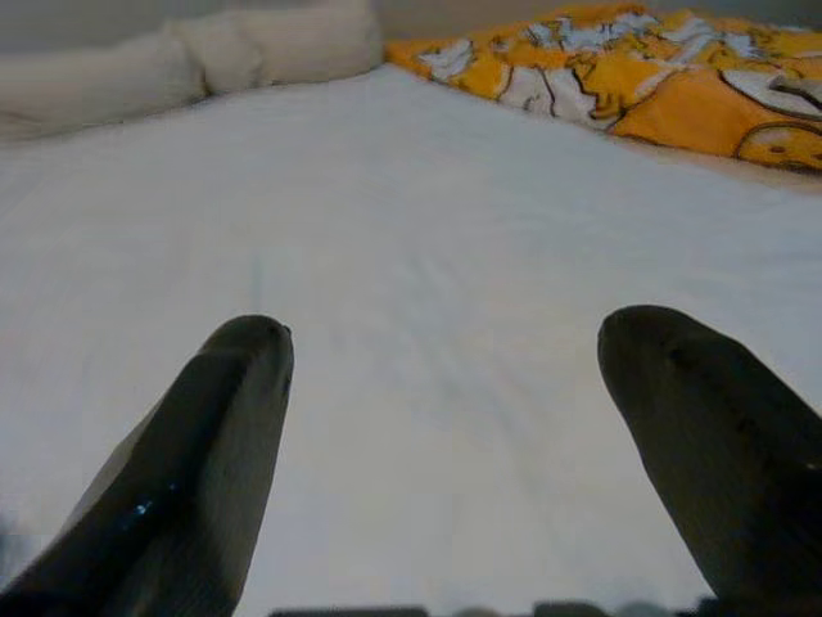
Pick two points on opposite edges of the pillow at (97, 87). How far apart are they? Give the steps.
Physical span ~ 13.1 cm
Endpoints: (91, 49), (104, 123)
Span in pixels = sqrt((104 - 91)**2 + (123 - 49)**2) = 75 px
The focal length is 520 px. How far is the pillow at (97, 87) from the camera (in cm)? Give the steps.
Depth = focal length * physical span / span in pixels = 520 * 13.1 / 75 = 90.8 cm
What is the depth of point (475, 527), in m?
0.27
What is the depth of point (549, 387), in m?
0.34
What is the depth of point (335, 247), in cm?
50.9
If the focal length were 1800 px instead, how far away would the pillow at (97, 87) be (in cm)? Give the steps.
Depth = focal length * physical span / span in pixels = 1800 * 13.1 / 75 = 314.4 cm
